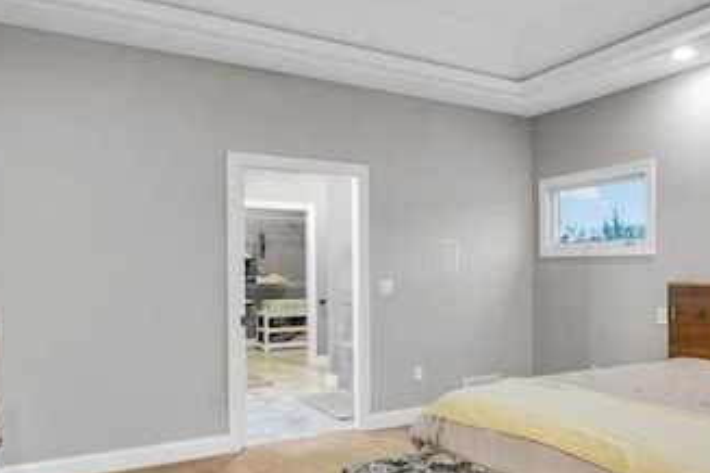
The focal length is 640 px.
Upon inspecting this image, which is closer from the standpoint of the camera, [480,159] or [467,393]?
[467,393]

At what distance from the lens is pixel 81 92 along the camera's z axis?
4390 millimetres

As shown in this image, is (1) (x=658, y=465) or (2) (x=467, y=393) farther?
(2) (x=467, y=393)

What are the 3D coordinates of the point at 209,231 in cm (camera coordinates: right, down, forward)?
(-93, -3, 465)

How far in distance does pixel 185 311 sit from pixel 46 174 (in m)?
1.14

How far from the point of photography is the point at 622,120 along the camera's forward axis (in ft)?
15.6

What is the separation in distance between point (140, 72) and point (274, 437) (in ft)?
8.95

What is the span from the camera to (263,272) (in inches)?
489

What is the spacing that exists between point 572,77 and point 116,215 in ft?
10.7

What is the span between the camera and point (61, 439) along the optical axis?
13.8ft

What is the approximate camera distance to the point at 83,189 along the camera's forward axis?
14.3 feet

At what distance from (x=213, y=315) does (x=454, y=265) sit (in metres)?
1.99

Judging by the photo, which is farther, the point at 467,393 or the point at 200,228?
the point at 200,228

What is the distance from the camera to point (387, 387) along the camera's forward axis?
5.13 metres

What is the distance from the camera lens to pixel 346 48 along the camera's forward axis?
4.52m

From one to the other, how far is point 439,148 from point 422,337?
161cm

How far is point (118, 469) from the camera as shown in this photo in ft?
14.1

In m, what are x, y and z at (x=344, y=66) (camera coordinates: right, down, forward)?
(-0.03, -1.18, 4.62)

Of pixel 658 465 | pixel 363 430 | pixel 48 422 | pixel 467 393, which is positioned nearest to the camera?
pixel 658 465

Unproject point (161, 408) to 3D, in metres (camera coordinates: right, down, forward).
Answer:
(-1.20, 1.14, 4.46)

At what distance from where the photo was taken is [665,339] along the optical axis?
4303mm

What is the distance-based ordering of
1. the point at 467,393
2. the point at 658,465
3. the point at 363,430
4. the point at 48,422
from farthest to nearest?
the point at 363,430
the point at 48,422
the point at 467,393
the point at 658,465

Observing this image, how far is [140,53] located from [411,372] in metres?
3.00
